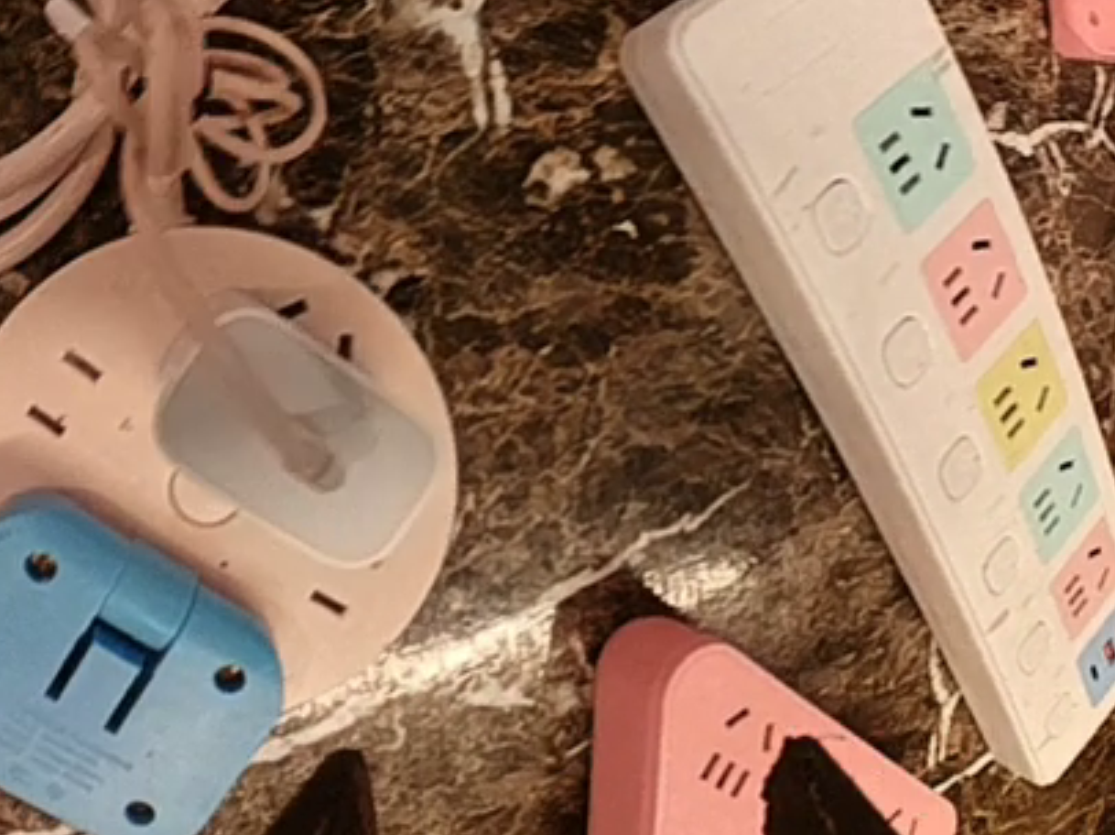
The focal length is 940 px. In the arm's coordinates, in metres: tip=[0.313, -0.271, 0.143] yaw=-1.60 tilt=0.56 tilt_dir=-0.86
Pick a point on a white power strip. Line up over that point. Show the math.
White power strip: at (806, 94)
Going straight down, the gripper lands at: (338, 505)
Error right in the image ≈ 0.103 m
Error up in the image ≈ 0.092 m
Image right, in the arm's axes = (cos(yaw), sin(yaw)) = (cos(-1.60), sin(-1.60)) = (-0.029, -1.000)
Image up, in the arm's axes = (-sin(yaw), cos(yaw)) = (1.000, -0.029)
Move = error right * image right + error up * image up = 0.103 * (-0.029, -1.000) + 0.092 * (1.000, -0.029) = (0.089, -0.106) m
Goal = tip + move = (0.313, -0.271) + (0.089, -0.106) = (0.402, -0.377) m
Length of the move = sqrt(0.089^2 + (-0.106)^2) = 0.138 m
Lined up already (within 0.02 m)? 0.138 >= 0.02, so no
